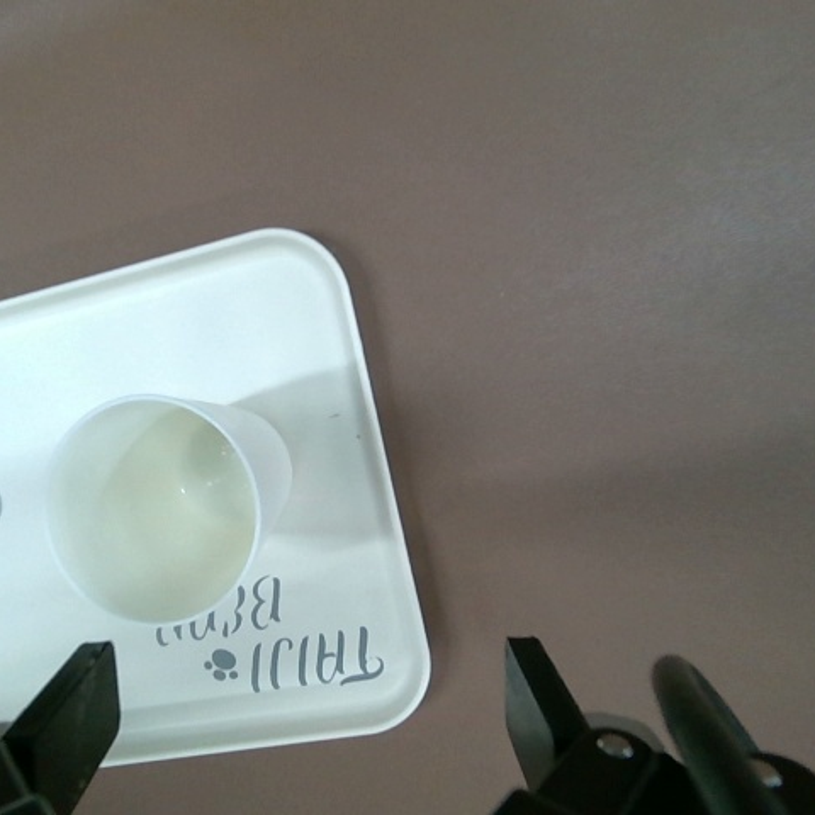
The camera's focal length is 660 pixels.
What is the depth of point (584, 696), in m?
0.280
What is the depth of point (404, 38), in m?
0.270
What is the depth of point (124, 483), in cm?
26.0
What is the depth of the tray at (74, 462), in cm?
30.9
